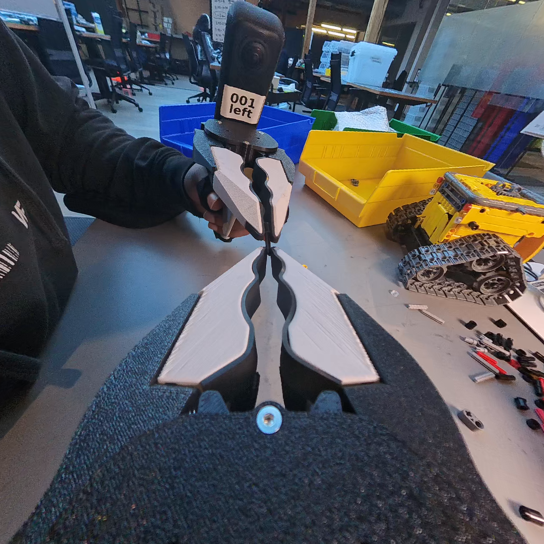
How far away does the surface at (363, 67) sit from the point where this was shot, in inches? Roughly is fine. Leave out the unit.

127

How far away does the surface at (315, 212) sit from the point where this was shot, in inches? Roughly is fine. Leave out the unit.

16

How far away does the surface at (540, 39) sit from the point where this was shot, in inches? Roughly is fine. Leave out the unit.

118

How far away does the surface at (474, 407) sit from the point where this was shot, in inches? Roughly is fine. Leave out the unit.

8

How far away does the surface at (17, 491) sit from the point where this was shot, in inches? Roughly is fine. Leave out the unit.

5

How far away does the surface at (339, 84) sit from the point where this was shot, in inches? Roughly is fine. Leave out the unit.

112

